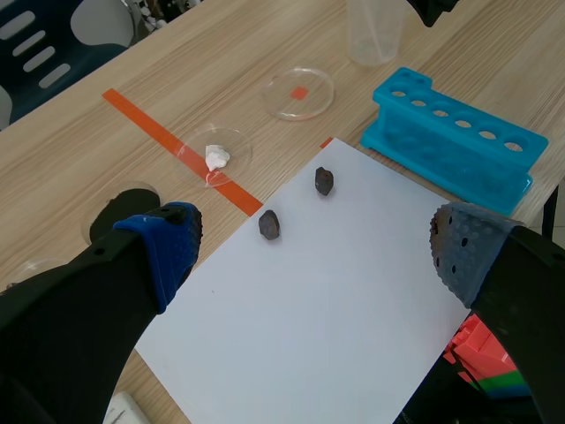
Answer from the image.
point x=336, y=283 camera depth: 31.3 centimeters.
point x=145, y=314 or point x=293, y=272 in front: Point x=145, y=314.
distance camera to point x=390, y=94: 33.4 centimeters.
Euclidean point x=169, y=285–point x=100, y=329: 3.0 centimeters.
